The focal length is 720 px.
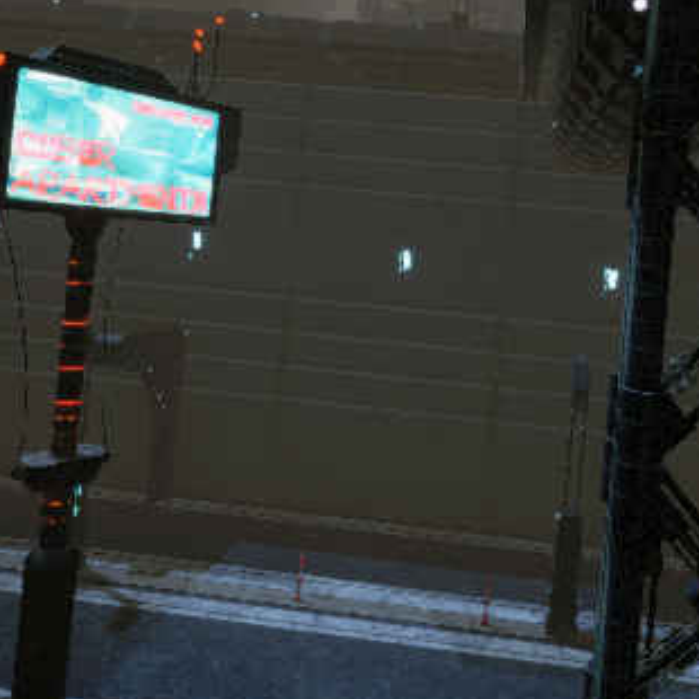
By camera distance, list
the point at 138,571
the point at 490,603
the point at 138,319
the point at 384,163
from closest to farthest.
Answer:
the point at 490,603
the point at 138,571
the point at 384,163
the point at 138,319

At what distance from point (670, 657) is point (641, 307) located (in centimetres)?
364

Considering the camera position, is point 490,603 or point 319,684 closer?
point 319,684

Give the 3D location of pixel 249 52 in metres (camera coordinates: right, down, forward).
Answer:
(-2.92, -8.71, 20.68)

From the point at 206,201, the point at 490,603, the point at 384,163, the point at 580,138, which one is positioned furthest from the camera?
the point at 384,163

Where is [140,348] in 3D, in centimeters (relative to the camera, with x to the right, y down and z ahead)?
(-504, -19, 1923)

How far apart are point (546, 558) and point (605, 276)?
7481 millimetres

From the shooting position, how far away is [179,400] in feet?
71.5

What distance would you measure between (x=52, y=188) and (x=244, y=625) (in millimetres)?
10641

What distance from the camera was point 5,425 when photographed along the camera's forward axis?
76.9 ft

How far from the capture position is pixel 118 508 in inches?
844

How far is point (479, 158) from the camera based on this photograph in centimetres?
1899

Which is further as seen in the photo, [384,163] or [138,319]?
[138,319]

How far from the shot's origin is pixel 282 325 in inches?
830

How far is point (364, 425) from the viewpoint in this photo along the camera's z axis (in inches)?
817

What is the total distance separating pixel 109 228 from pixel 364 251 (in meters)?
7.50

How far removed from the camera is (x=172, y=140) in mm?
8696

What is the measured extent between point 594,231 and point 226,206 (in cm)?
1032

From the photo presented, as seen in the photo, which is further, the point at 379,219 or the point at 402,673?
the point at 379,219

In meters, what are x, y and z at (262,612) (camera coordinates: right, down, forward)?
(-1.61, 5.19, 16.33)

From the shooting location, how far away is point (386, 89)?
19.7m

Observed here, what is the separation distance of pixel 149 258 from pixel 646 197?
58.3 feet

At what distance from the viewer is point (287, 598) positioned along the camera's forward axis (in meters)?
16.8
